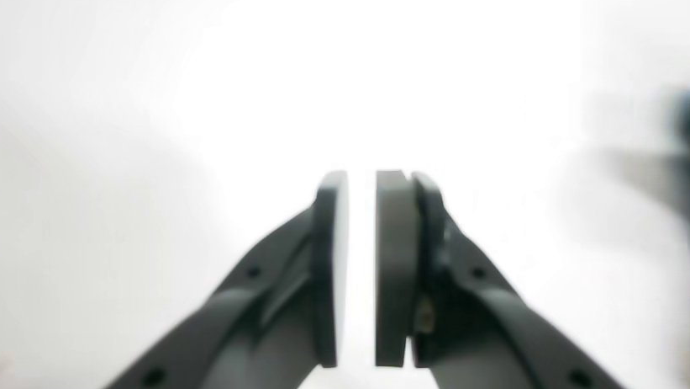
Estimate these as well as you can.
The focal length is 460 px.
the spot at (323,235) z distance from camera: 3.6 inches
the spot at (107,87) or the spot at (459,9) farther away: the spot at (107,87)
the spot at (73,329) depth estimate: 12.2 inches
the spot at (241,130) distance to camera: 12.3 inches
